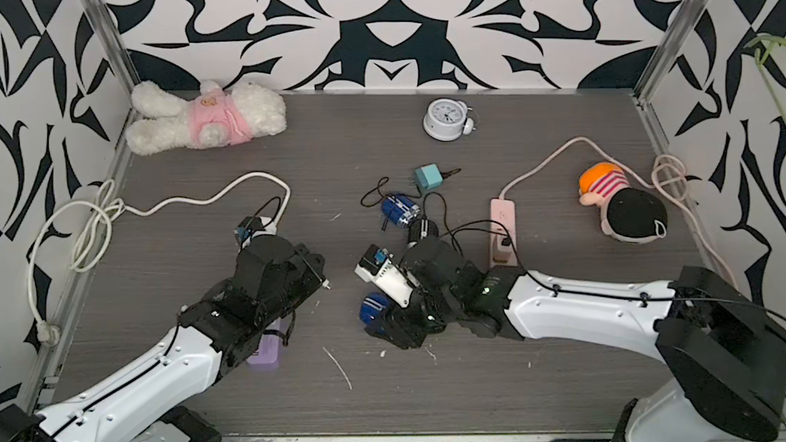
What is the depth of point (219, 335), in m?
0.601
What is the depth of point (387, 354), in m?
0.862
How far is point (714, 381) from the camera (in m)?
0.437
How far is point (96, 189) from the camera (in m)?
1.105
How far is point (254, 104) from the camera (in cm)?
107.2
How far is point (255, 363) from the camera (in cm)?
82.9
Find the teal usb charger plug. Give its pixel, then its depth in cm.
(430, 175), 104.3 cm
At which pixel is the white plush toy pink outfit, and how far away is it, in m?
(163, 122), 1.033 m
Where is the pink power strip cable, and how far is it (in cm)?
(669, 173), 113.3 cm
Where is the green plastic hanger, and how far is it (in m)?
(759, 57), 0.887 m
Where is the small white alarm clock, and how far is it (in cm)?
(444, 118), 112.6 cm
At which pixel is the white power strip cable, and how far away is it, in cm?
(46, 332), 88.9 cm
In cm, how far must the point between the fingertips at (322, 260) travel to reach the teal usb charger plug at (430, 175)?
29.6
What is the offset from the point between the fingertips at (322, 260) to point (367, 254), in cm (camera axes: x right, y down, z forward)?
7.3, -2.9, -9.9
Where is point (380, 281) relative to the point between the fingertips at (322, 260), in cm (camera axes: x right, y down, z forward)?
9.1, 1.1, -9.2
